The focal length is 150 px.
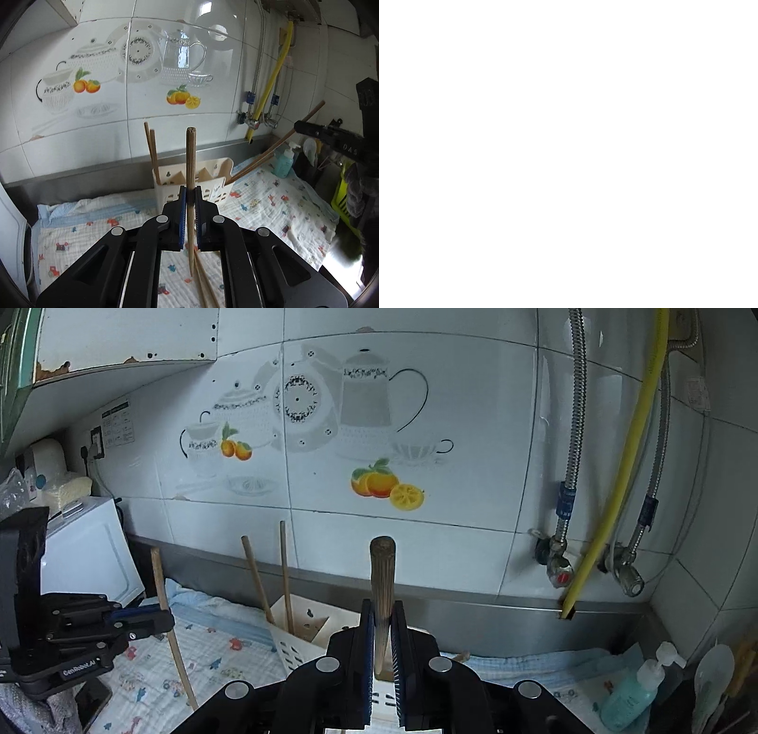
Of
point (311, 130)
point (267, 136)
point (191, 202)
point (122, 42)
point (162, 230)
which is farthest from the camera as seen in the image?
point (267, 136)

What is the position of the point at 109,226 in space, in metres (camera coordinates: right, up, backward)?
(-0.203, -0.185, -0.300)

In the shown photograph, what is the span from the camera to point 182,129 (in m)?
0.411

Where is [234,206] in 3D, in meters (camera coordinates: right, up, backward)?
(0.135, -0.158, -0.410)

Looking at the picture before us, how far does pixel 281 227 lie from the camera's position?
0.332 m

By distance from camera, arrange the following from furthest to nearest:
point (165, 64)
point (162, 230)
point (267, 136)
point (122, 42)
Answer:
point (267, 136), point (165, 64), point (122, 42), point (162, 230)

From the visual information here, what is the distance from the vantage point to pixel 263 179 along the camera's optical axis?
1.718 ft

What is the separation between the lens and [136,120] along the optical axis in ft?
1.092

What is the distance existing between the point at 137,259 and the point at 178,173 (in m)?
0.289

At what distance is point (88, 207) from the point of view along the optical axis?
30.7 cm

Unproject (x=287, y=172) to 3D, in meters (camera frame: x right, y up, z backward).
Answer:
(0.421, -0.082, -0.527)

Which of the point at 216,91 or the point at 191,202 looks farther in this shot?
the point at 216,91

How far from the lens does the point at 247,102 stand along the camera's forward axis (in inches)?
17.59

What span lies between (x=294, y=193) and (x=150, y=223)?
1.955ft

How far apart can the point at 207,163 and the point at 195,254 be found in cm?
22.3

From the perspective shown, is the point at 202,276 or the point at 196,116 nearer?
the point at 202,276

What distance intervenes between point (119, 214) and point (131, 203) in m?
0.049

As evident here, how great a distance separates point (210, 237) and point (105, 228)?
1.140 ft

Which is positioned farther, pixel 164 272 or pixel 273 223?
pixel 273 223

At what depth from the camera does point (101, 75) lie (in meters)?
0.236

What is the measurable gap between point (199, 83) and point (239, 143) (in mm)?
281

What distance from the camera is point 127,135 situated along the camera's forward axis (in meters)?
0.340

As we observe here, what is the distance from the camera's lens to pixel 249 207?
40.0cm
